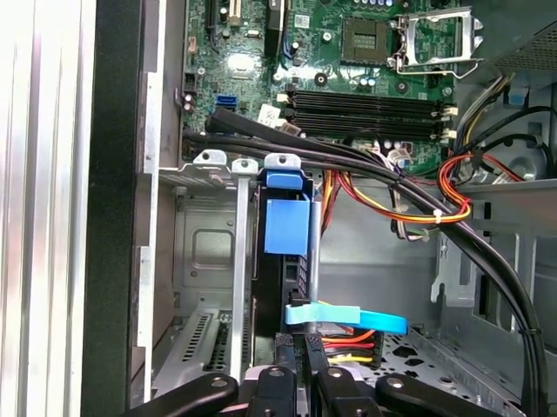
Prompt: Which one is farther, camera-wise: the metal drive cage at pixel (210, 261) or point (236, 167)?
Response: metal drive cage at pixel (210, 261)

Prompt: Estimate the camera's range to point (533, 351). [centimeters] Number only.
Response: 19.8

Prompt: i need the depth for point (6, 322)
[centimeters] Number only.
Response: 30.7

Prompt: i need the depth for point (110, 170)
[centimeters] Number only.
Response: 14.2

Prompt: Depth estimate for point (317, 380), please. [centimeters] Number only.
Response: 11.1

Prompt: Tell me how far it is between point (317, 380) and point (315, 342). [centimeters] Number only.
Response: 2.9

